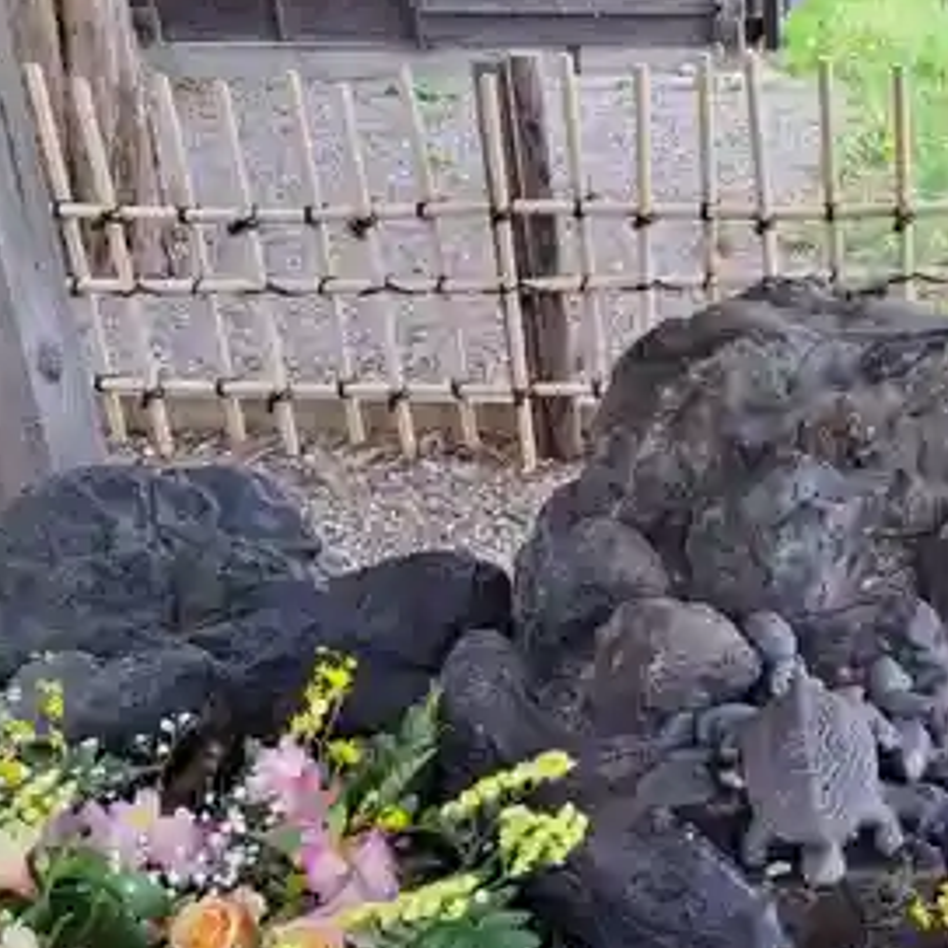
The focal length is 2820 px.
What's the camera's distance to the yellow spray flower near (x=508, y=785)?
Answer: It's roughly 1746 mm from the lens.
